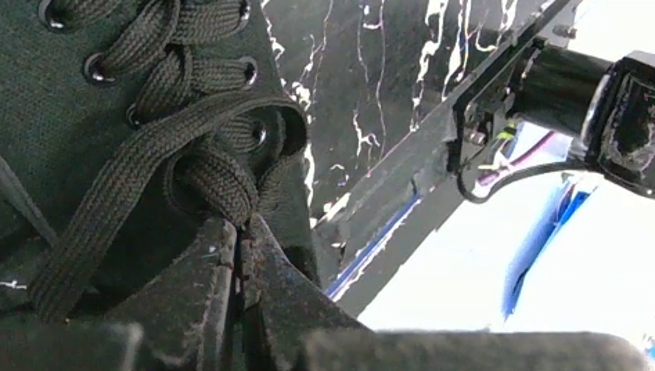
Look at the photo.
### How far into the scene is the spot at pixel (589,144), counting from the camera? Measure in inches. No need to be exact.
Around 18 in

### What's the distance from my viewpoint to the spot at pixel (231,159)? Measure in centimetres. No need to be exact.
Around 14 cm

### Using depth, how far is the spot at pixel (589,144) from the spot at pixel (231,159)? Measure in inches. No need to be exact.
Around 15 in

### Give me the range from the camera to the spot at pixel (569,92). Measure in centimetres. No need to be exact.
Around 46 cm

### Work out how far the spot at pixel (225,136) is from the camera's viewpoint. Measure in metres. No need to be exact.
Around 0.14 m

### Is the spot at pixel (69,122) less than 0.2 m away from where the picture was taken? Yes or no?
Yes

